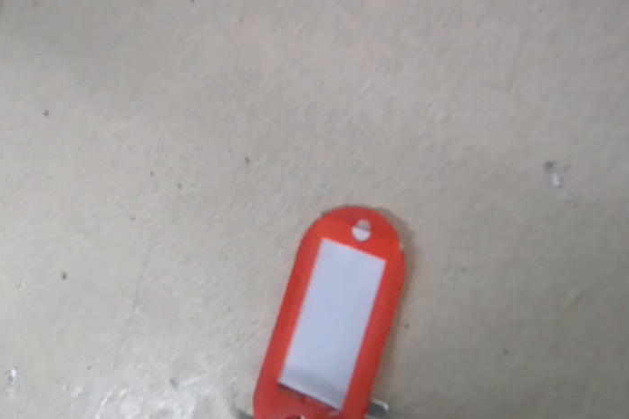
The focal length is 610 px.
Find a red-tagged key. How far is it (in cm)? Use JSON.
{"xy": [345, 282], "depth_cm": 11.9}
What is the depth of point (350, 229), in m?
0.119
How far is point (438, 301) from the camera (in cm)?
11.5
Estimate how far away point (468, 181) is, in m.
0.114
